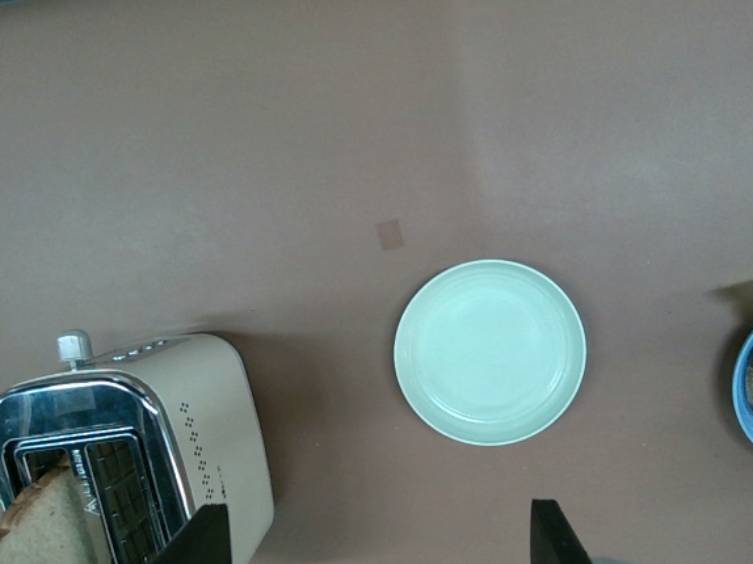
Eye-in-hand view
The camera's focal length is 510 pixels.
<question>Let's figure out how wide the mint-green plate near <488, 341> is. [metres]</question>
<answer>0.199m</answer>
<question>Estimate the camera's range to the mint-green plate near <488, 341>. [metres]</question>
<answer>0.544m</answer>
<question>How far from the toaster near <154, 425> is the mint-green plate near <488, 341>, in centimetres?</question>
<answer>32.5cm</answer>
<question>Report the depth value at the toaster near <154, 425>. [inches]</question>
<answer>15.4in</answer>
